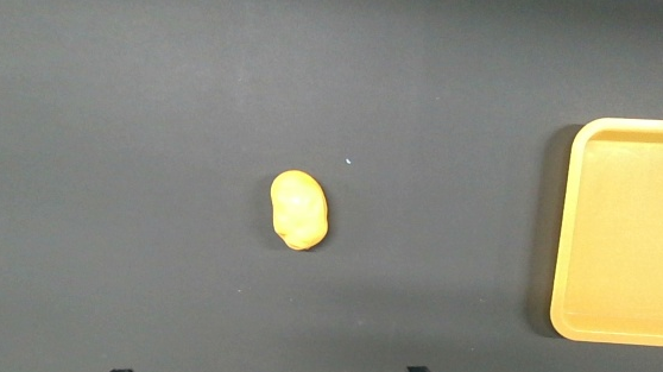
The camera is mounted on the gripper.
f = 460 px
**need width of the potato
Give it in mm.**
65 mm

**How long is the potato in reality in mm?**
94 mm

**depth from camera for the potato
Give it in mm.**
532 mm

